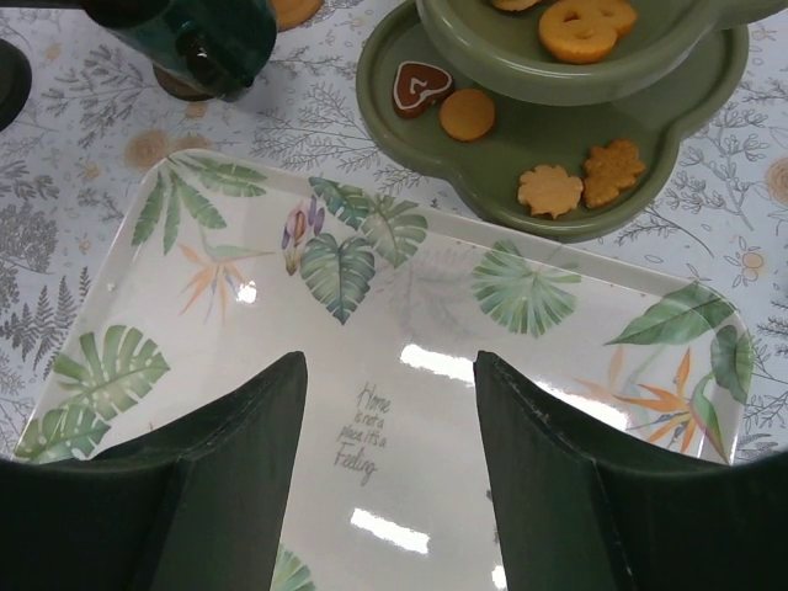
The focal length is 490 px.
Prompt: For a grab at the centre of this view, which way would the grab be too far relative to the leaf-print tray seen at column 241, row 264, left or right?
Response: right

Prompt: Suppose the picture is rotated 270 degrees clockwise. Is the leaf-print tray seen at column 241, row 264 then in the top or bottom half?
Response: bottom

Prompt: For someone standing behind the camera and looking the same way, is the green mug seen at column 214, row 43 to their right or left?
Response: left

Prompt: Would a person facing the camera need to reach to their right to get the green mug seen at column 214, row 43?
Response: yes

